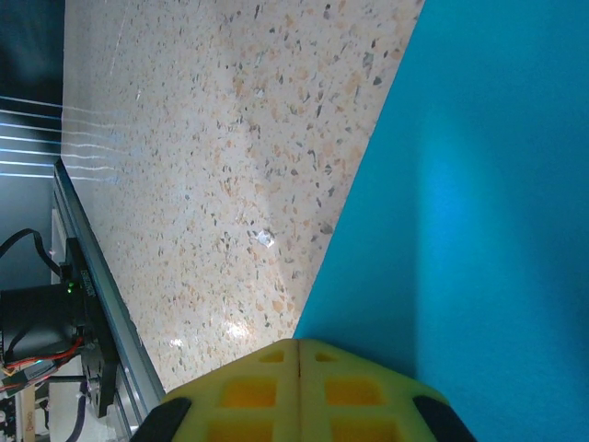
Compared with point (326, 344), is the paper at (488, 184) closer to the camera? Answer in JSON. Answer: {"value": true}
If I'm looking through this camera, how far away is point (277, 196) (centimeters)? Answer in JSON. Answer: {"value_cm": 11.1}
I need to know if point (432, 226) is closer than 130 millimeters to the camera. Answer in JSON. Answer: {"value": true}
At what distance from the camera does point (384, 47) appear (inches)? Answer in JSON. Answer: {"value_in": 3.1}
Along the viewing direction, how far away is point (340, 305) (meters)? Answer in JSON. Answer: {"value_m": 0.086}
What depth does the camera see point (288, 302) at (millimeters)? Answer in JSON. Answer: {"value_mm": 108}
